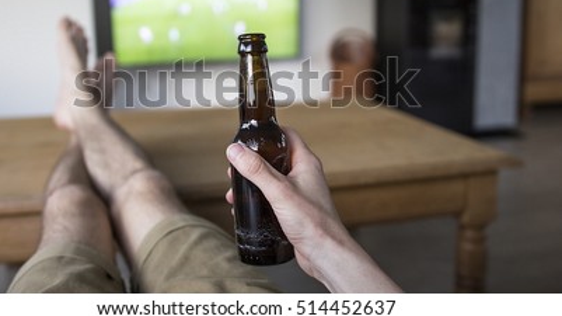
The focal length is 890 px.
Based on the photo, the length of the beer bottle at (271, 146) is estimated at 0.223m.
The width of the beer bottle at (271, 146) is 0.055m.
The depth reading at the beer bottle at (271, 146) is 0.879m.
